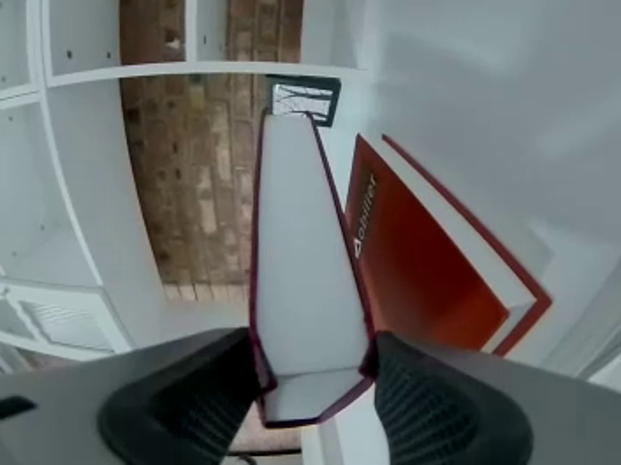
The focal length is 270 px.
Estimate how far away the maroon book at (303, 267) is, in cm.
11.2
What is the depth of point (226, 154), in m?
0.692
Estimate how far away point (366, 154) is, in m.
0.273
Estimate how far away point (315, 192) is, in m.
0.130
